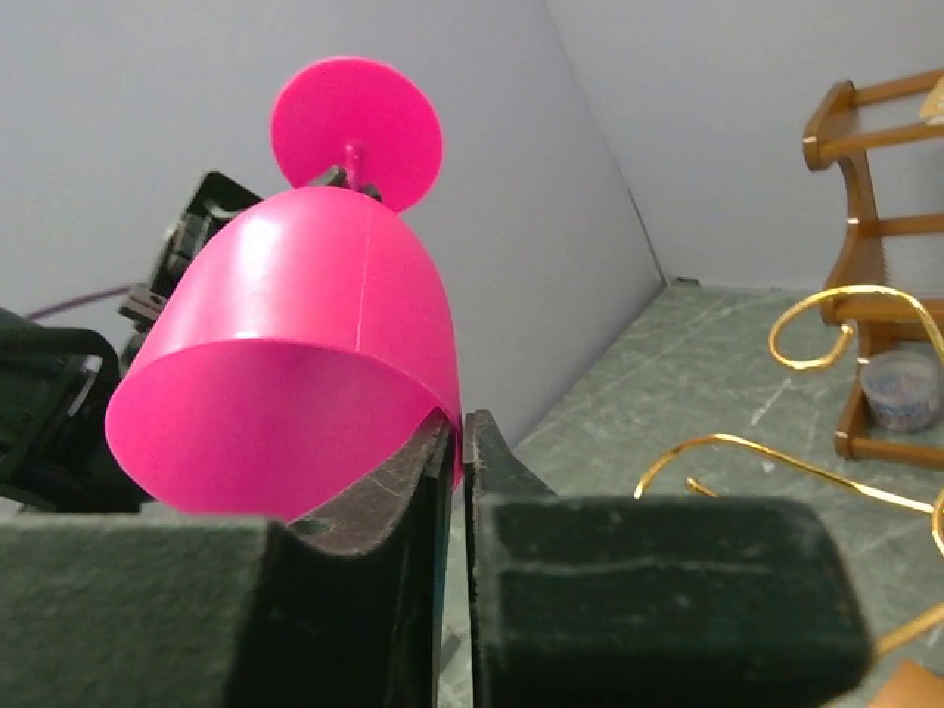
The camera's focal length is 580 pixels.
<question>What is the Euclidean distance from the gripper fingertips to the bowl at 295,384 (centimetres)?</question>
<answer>4.5cm.</answer>
